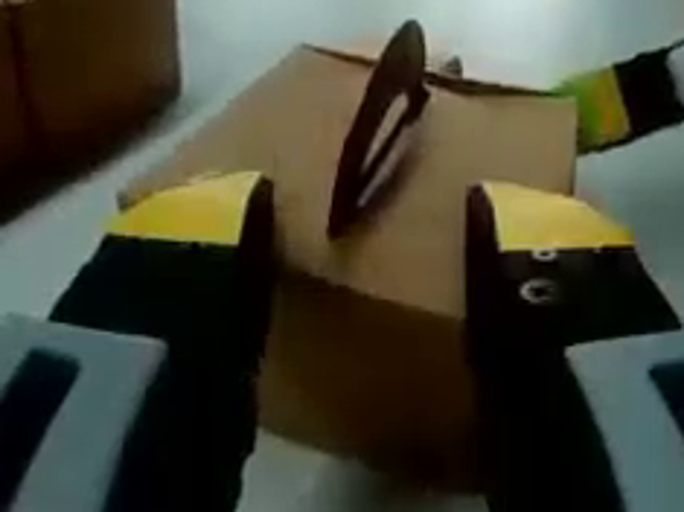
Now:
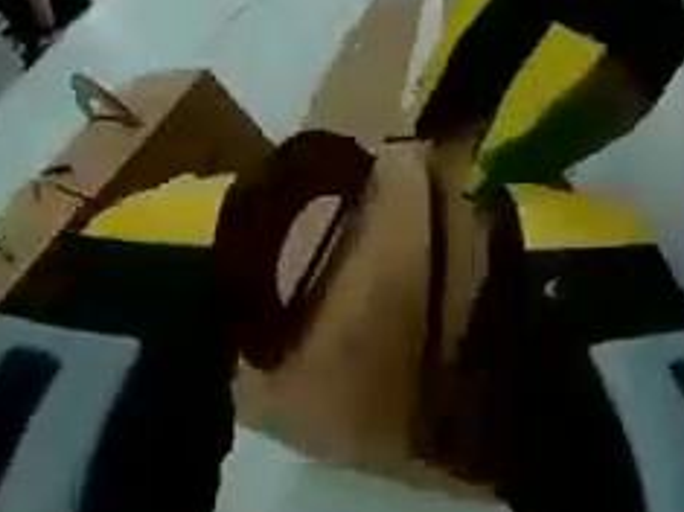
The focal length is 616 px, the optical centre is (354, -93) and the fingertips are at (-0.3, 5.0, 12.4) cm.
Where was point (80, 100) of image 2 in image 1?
out of view
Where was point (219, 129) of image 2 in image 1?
[142, 11]
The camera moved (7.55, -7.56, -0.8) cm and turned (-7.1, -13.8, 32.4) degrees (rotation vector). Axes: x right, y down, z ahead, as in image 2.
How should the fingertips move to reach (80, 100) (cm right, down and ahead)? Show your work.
Same point in image 1: out of view, so can't triangulate
Estimated depth ~ 32.5 cm
Right of the camera ~ -16.2 cm
Down from the camera ~ 11.4 cm
From the fingertips = (right, down, depth) - fingertips = (-16.2, 11.4, 32.5) - (-0.3, 5.0, 12.4) = (-15.9, 6.4, 20.1) cm
Would the fingertips close on that exact spot? no
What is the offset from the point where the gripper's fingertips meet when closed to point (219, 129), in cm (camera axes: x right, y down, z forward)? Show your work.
Same point in image 1: (142, 11)
Lens distortion: large, but it has little effect on this depth
Corrected for the turn = (142, 11) rotated by (7.1, 13.8, -32.4) degrees = (355, -14)
Disparity in y = -14 - 129 = -143 px
Pixels from centre = -14 - (-93) = 79 px
Depth = (focal length * move down - pixels from centre * move ahead) / disparity = (616 * (-7.56) - 79 * (-0.8)) / (-143) = (-4656.96 - (-63.2)) / (-143) = -4593.76 / (-143) = 32.1 cm
Right of the camera ~ -7.5 cm
Down from the camera ~ 12.4 cm
From the fingertips = (right, down, depth) - fingertips = (-7.5, 12.4, 32.1) - (-0.3, 5.0, 12.4) = (-7.2, 7.4, 19.7) cm
Would the fingertips close on that exact spot? no
